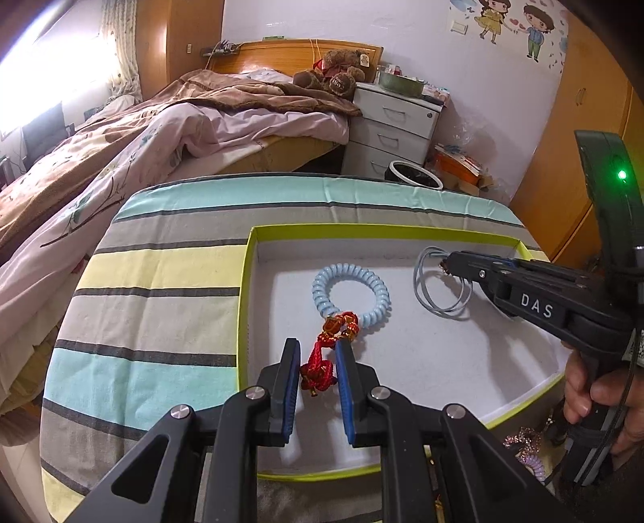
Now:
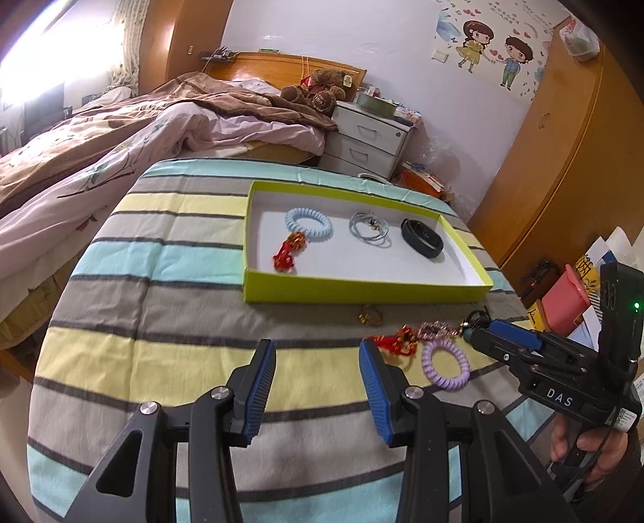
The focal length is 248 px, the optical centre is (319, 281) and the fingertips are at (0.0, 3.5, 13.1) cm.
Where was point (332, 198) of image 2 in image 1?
[382, 239]
